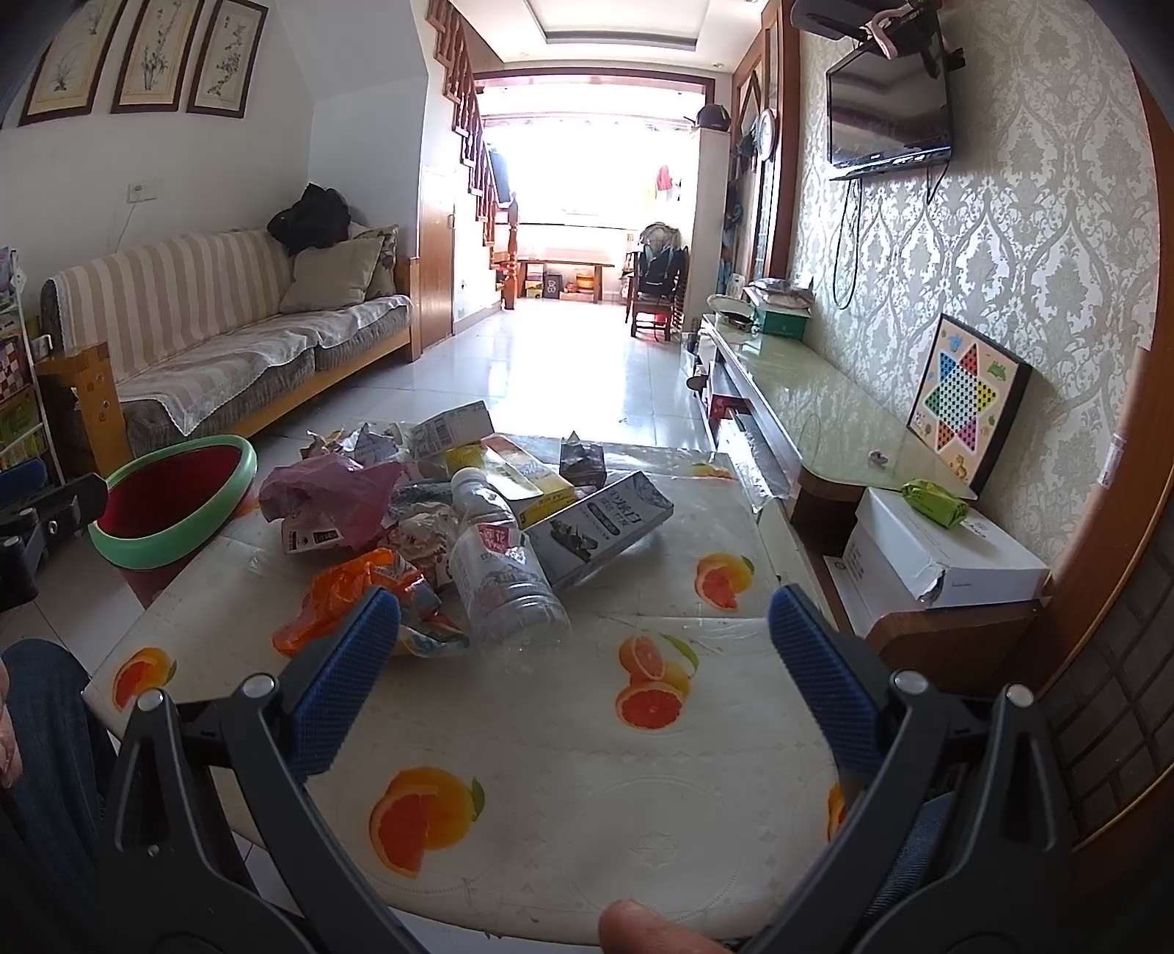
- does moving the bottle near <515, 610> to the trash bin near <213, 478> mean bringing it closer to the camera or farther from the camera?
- Farther
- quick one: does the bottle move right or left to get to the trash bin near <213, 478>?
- Left
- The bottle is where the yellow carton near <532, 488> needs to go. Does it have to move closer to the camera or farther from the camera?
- Closer
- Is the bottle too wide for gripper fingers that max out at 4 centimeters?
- Yes
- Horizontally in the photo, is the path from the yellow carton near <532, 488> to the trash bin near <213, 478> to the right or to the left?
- Left
